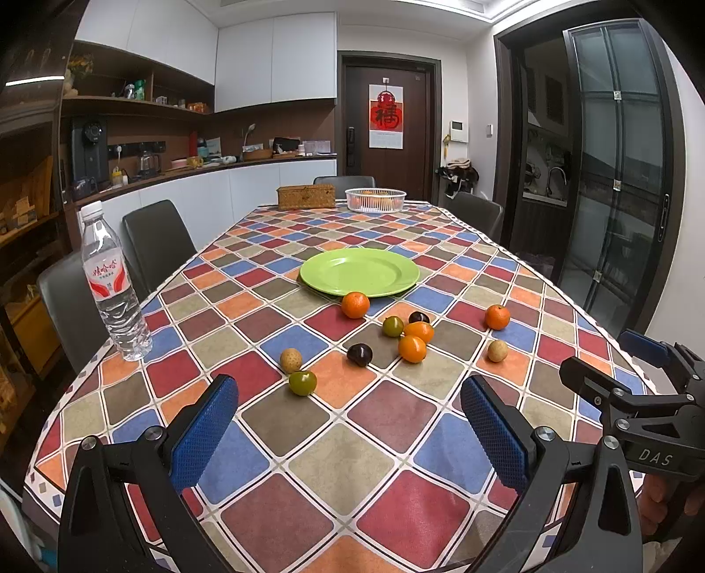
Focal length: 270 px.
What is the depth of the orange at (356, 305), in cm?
39.5
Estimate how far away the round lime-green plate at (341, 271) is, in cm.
50.4
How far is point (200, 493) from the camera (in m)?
0.160
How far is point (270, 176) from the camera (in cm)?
200.6
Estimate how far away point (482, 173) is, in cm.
199.3
